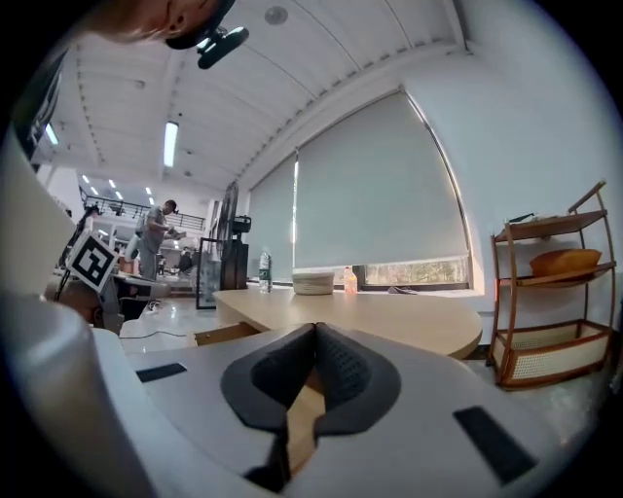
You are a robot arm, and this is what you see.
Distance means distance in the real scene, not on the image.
**Question:** Straight-line distance, pixel <293, 156> to pixel <424, 154>? Tell me briefly.
**Answer:** Approximately 7.1 feet.

**Question:** Is the separation between pixel <293, 156> and the camera under 5.3 feet?
**Answer:** No

**Question:** How far is pixel <206, 274> from where the picture was taken? Answer in a sentence.
**Answer:** It's about 6.9 feet away.

**Question:** Now determine: pixel <326, 166> or pixel <380, 145>, which is farther from the camera? Answer in a sentence.
**Answer:** That's pixel <326, 166>.

